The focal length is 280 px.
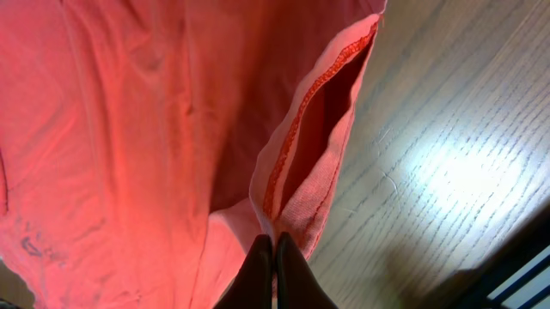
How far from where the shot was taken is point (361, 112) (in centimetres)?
22.7

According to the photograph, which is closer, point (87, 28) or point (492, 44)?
point (492, 44)

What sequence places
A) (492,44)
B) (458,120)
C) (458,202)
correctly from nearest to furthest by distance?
(492,44) < (458,120) < (458,202)

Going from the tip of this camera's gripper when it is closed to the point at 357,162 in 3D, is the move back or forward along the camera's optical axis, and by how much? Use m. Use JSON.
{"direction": "forward", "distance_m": 0.149}

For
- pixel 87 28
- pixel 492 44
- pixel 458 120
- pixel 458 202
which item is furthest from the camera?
pixel 87 28

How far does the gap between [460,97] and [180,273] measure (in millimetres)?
355

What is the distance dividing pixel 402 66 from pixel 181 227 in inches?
10.96

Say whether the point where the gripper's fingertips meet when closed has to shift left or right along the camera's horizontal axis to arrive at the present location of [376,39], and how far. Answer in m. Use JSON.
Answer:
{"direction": "right", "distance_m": 0.077}

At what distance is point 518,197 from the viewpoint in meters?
0.22

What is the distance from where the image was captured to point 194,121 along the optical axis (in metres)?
0.27

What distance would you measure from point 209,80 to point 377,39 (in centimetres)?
14.1

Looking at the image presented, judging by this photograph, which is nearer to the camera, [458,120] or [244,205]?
[458,120]

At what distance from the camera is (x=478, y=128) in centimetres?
21.0

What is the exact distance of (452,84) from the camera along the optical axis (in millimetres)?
204

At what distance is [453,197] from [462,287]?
100 mm

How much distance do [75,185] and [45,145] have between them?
5.7cm

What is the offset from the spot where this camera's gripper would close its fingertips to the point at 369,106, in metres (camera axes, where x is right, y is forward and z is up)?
(0.078, 0.129, 0.072)

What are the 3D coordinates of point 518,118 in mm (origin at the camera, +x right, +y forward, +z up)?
(180, 201, 26)

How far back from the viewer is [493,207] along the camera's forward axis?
0.754ft

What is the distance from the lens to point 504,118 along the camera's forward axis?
20.4 cm

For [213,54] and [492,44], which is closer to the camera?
[492,44]

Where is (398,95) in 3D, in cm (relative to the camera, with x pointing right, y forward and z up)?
(9.8, 21.5, 4.5)

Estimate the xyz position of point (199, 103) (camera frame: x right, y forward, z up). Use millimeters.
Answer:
(-67, 257, 46)

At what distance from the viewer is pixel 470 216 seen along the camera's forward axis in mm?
238

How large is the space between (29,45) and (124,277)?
0.996 ft

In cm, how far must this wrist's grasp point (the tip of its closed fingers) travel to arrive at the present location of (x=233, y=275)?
26.4

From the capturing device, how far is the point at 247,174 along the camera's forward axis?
0.897ft
